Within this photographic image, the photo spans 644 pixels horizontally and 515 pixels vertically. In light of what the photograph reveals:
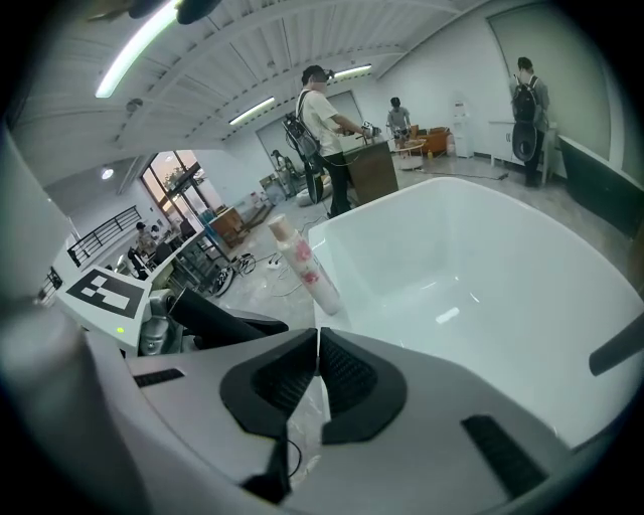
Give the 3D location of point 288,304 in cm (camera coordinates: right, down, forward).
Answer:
(-29.3, 42.3, 124.9)

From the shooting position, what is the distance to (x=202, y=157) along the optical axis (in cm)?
407.1

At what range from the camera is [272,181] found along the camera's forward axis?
4.612 m

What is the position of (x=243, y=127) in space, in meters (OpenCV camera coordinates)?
(-2.613, -4.198, 3.784)

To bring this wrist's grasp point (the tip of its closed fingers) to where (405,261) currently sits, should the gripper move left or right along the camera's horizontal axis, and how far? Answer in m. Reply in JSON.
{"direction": "right", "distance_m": 0.422}

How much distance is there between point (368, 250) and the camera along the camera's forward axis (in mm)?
693

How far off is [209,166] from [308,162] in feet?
17.946

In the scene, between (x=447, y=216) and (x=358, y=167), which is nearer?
(x=447, y=216)

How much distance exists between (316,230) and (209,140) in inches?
208.50

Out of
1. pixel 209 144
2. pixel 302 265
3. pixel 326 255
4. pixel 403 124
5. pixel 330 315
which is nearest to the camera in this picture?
pixel 302 265

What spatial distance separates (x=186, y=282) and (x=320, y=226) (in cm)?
255.0

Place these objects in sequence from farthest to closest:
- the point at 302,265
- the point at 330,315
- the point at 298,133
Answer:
the point at 298,133, the point at 330,315, the point at 302,265

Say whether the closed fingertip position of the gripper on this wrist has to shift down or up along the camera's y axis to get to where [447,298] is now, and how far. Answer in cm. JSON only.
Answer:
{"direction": "down", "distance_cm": 15.9}

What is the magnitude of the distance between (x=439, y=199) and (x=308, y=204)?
2.882 metres

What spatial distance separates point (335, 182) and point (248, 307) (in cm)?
156.7

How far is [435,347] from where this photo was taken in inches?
19.18

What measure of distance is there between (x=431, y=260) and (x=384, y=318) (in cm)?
38.9

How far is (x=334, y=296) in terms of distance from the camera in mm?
294

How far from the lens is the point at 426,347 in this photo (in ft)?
1.659

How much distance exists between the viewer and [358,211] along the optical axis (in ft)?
2.124

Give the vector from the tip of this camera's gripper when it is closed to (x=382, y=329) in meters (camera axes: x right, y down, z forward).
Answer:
(0.291, 0.299, 0.541)

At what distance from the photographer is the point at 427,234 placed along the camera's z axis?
26.15 inches

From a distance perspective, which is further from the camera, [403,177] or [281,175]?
[281,175]

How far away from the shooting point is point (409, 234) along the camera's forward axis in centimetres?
67.1

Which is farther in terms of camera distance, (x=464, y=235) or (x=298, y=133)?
(x=298, y=133)

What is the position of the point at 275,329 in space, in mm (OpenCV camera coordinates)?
(-58, 91, 170)

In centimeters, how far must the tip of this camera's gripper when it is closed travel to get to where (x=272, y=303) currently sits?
137.1
